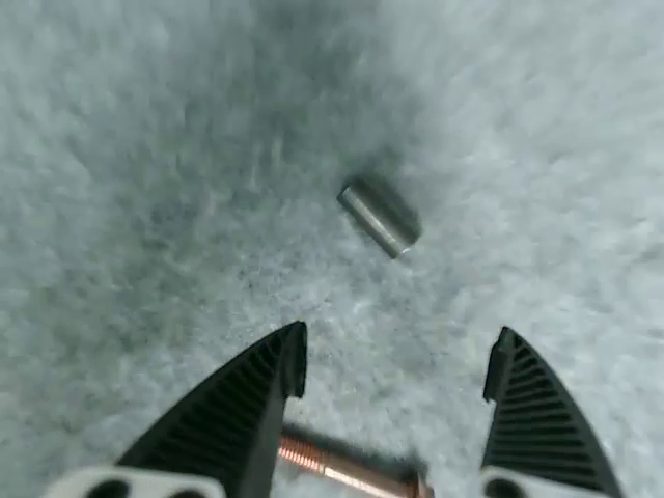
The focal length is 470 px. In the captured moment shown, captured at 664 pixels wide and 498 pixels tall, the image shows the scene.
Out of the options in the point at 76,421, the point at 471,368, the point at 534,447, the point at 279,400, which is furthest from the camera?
the point at 471,368

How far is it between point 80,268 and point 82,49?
82mm

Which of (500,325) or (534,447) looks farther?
(500,325)

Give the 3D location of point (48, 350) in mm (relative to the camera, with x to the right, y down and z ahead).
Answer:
(-107, 36, 170)

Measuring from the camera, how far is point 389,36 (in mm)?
199

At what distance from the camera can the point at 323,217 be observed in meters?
0.190

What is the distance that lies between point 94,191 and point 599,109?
0.218 meters

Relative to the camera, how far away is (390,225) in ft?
0.597

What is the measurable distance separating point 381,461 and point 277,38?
0.578 ft

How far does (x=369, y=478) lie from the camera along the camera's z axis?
7.22 inches

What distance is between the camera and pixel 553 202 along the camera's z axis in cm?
20.9

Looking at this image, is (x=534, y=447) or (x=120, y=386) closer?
(x=534, y=447)

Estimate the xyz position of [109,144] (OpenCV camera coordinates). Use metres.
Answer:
(-0.088, -0.040, 0.177)

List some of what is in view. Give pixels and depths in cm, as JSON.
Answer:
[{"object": "sleeve", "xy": [381, 217], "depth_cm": 18.2}, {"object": "bolt", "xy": [348, 470], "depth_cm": 18.2}]

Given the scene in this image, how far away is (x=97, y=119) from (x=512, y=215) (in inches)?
6.77

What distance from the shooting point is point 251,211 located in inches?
7.26

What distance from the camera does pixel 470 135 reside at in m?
0.204

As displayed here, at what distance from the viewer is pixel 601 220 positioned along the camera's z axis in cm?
21.3
